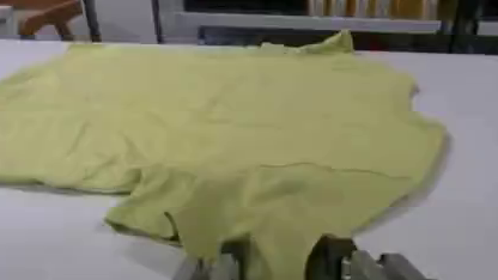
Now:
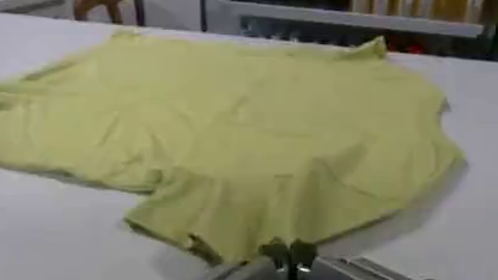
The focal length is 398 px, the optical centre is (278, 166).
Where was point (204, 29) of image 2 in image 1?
[160, 42]
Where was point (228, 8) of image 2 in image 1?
[183, 20]
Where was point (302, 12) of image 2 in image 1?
[260, 19]
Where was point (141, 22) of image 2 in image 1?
[96, 38]
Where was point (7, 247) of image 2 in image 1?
out of view
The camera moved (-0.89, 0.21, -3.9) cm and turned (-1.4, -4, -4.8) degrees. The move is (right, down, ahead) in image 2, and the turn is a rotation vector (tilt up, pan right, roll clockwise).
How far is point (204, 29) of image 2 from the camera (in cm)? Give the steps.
In image 1: (160, 42)
Lens distortion: small
Corrected for the turn = (160, 42) rotated by (1.4, 4, 4.8) degrees = (200, 25)
Parallax in x = 200 - 204 = -4 px, too small to triangulate
Depth by eye ≈ 137.7 cm
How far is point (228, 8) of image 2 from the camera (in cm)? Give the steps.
In image 1: (183, 20)
Lens distortion: small
Corrected for the turn = (183, 20) rotated by (1.4, 4, 4.8) degrees = (224, 5)
Parallax in x = 224 - 228 = -4 px, too small to triangulate
Depth by eye ≈ 140.0 cm
